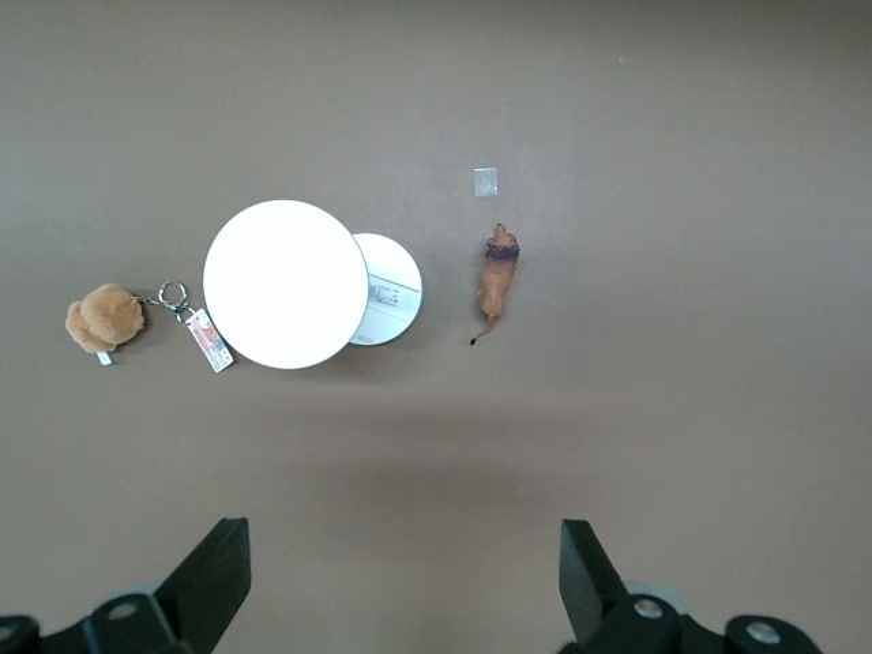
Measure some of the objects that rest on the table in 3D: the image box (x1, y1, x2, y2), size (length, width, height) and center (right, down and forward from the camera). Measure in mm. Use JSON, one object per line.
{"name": "white round lamp", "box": [203, 200, 421, 369], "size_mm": [138, 112, 224], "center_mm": [-88, -35, 476]}
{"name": "brown toy animal", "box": [470, 223, 520, 345], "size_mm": [119, 31, 63], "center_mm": [60, -41, 553]}
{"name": "brown toy animal", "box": [65, 283, 144, 353], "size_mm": [75, 61, 44], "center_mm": [-355, -8, 575]}

